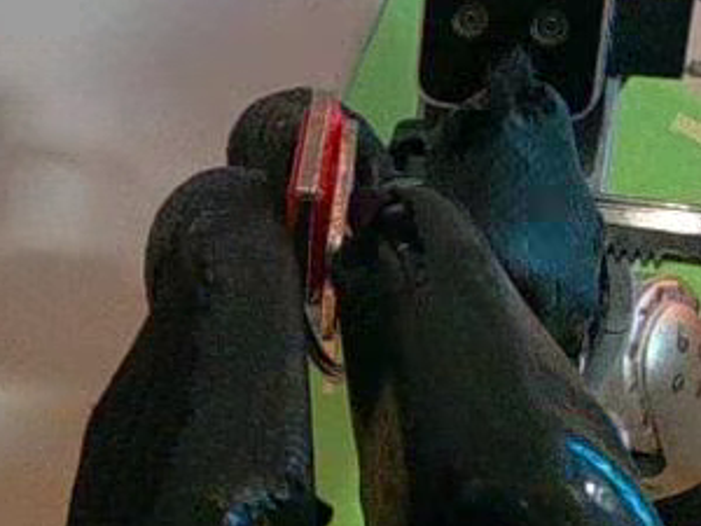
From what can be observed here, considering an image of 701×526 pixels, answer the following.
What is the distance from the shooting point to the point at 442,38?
0.227 metres

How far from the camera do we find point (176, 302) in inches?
2.93

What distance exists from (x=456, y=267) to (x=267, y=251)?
0.63 inches

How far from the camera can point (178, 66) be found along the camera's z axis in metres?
0.444

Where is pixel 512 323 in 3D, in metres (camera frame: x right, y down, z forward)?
(0.012, 0.005, 0.075)

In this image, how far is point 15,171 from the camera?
0.419 m

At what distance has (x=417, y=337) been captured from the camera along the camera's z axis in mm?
75

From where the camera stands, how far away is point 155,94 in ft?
1.451

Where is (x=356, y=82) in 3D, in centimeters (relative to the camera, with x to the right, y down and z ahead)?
(0.3, -9.6, 50.3)

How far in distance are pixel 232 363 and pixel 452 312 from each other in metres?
0.019

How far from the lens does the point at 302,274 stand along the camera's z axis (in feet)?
0.285

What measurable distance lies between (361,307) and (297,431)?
2.1 cm

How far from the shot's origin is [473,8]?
8.77 inches

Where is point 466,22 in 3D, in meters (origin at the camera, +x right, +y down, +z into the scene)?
(0.027, -0.057, 0.224)

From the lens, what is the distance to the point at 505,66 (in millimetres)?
212
